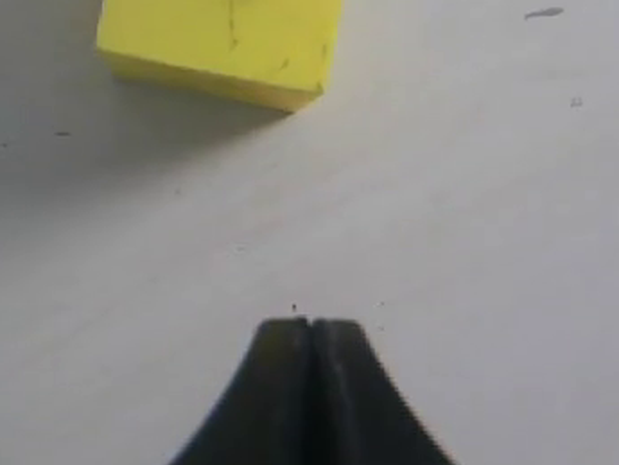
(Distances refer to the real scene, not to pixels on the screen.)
**Between the point at (284,137) and the point at (221,259), how far is it? No need to be exact. Tell me briefly.**
45 mm or so.

**Quick one: depth of the point at (284,137)? No need to be exact. Answer in a sentence.**
The depth is 289 mm.

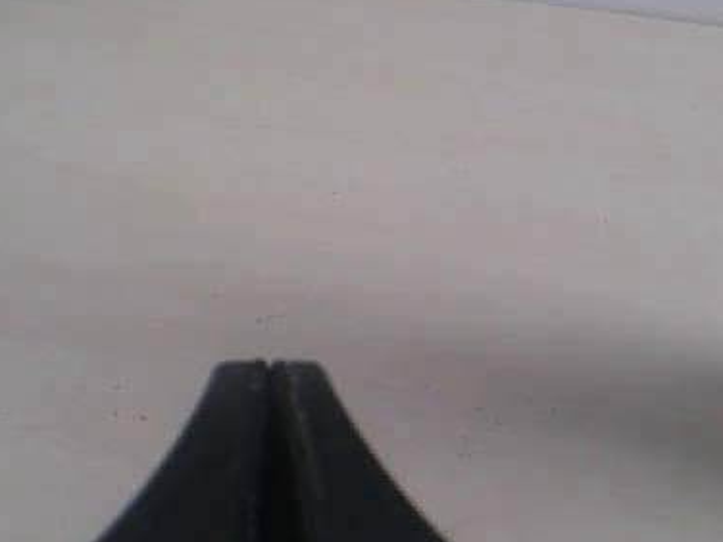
**Between the point at (356,366) and the point at (375,100), how far is it? No need to be exact. Tell me briefly.**
203 mm or so.

**Quick one: depth of the point at (118,231)? No need to be exact. Answer in a sentence.**
The depth is 408 mm.

